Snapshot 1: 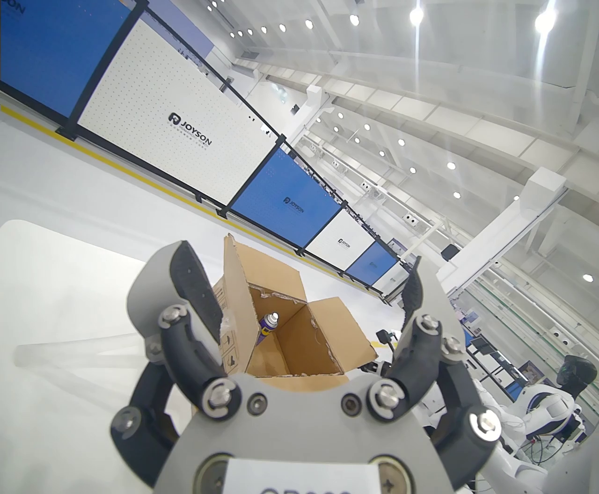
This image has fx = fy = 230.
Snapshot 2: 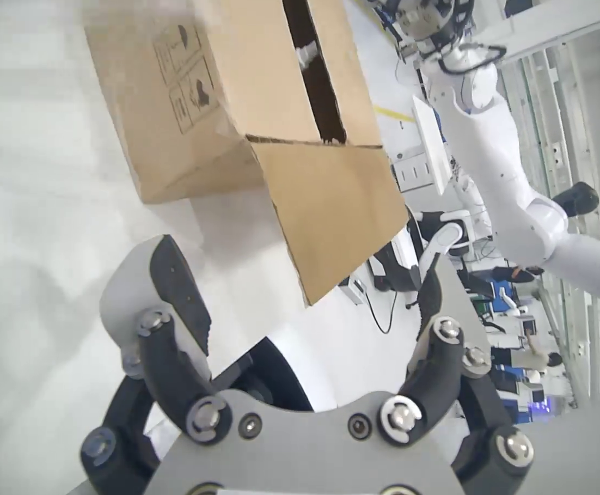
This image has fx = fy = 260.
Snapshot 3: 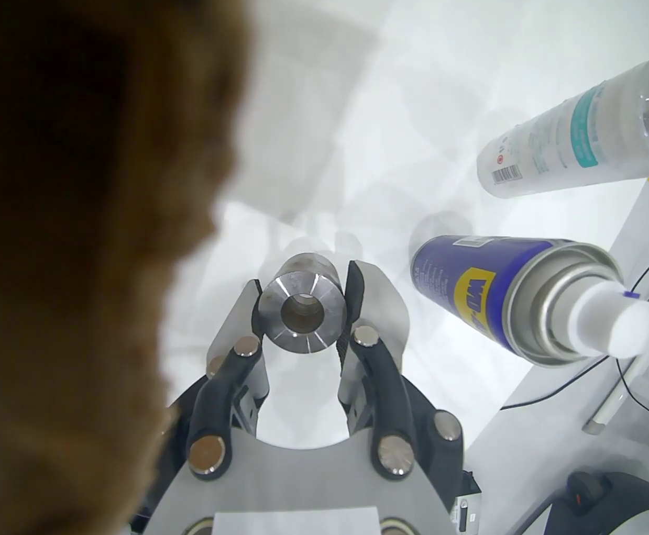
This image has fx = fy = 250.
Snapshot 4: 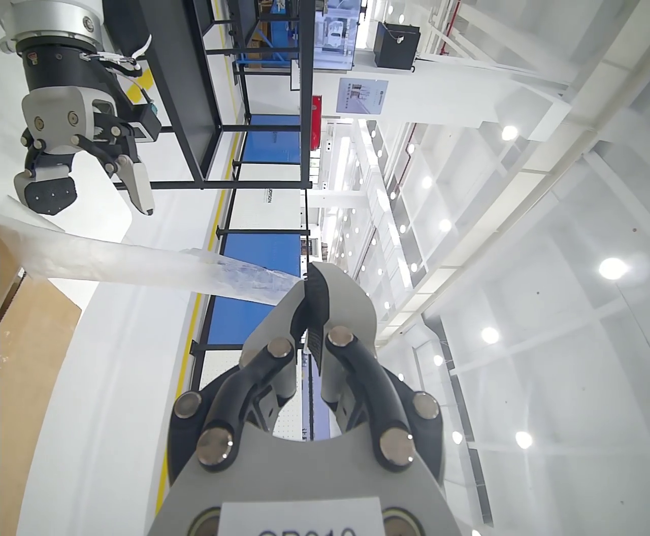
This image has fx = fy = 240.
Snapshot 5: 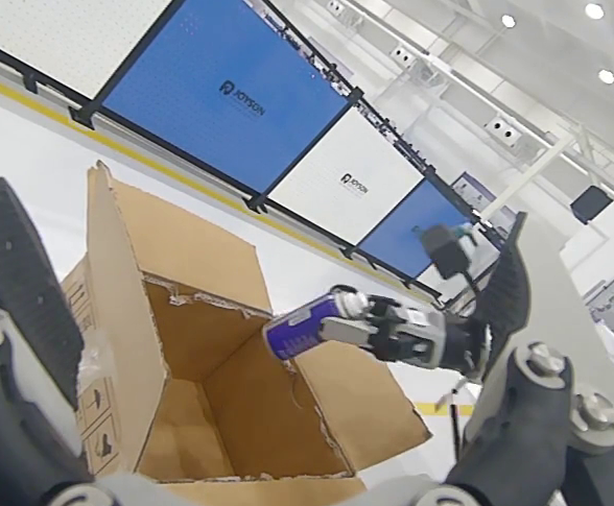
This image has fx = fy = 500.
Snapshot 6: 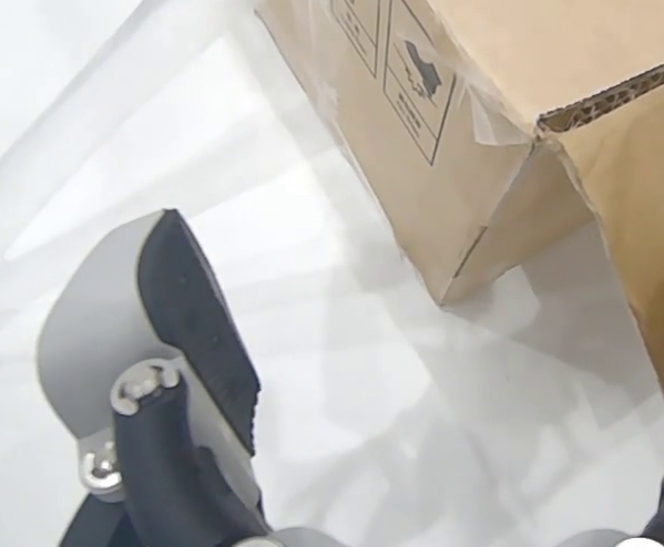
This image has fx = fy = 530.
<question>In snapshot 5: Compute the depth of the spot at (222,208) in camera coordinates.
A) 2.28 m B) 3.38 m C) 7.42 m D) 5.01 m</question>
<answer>B</answer>
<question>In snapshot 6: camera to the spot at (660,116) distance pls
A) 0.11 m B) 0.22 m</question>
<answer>A</answer>
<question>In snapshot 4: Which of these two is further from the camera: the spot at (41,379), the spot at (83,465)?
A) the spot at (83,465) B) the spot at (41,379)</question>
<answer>A</answer>
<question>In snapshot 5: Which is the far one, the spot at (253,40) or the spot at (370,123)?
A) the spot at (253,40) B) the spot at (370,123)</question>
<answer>B</answer>
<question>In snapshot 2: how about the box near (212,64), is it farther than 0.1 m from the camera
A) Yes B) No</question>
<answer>A</answer>
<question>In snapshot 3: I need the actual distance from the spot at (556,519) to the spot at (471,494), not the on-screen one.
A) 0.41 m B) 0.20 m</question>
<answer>A</answer>
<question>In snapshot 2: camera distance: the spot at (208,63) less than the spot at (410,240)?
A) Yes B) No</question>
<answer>A</answer>
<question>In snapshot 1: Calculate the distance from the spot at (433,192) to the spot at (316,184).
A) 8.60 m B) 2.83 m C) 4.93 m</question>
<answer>A</answer>
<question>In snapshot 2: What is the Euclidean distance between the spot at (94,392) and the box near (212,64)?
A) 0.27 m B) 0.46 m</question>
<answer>A</answer>
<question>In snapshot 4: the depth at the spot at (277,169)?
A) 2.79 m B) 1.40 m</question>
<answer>A</answer>
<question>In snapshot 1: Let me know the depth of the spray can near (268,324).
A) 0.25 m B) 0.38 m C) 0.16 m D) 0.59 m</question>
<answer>D</answer>
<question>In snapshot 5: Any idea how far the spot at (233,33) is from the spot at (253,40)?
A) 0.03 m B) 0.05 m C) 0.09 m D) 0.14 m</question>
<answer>D</answer>
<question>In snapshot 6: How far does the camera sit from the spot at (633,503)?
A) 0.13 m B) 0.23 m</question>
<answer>B</answer>
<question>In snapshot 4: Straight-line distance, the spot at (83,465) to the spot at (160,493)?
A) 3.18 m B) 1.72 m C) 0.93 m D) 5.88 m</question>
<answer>C</answer>
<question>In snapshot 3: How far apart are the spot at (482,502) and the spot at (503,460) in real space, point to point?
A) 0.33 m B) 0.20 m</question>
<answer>B</answer>
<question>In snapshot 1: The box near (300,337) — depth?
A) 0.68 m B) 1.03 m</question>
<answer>A</answer>
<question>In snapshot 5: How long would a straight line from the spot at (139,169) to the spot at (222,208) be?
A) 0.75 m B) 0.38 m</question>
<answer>A</answer>
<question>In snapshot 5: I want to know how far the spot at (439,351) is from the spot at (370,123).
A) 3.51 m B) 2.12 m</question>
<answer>A</answer>
